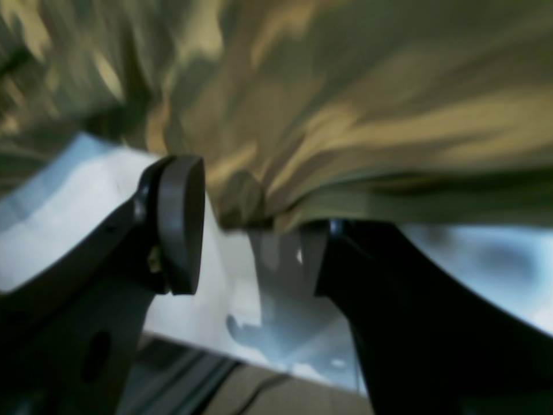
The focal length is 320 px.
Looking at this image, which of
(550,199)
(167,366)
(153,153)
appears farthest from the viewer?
(167,366)

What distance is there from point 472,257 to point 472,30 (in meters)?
0.07

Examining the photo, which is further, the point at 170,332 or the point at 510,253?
the point at 170,332

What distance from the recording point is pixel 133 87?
5.69 inches

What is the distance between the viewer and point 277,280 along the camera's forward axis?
0.512ft

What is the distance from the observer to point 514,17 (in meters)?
0.10

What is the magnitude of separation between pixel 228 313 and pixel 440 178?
0.12 metres

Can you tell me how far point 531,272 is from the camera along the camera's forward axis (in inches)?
4.43

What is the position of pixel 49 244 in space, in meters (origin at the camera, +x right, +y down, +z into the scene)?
(-0.184, 0.030, 0.239)

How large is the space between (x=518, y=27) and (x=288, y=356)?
159 mm

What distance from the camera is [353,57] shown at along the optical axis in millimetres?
120

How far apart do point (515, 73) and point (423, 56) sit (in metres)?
0.03

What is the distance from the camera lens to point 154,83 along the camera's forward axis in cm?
14.1

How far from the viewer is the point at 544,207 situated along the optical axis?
0.352 feet

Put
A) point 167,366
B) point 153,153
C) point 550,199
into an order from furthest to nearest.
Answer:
1. point 167,366
2. point 153,153
3. point 550,199

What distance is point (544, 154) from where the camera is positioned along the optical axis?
0.10 m

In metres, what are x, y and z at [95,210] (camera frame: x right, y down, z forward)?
(-0.122, 0.002, 0.202)

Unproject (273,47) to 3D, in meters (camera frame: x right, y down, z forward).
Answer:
(-0.001, -0.064, 0.126)

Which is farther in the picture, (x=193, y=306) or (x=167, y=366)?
(x=167, y=366)

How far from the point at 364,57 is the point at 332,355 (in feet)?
0.42

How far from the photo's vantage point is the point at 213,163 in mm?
137

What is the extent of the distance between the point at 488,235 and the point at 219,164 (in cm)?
10.3

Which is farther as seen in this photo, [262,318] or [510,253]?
[262,318]
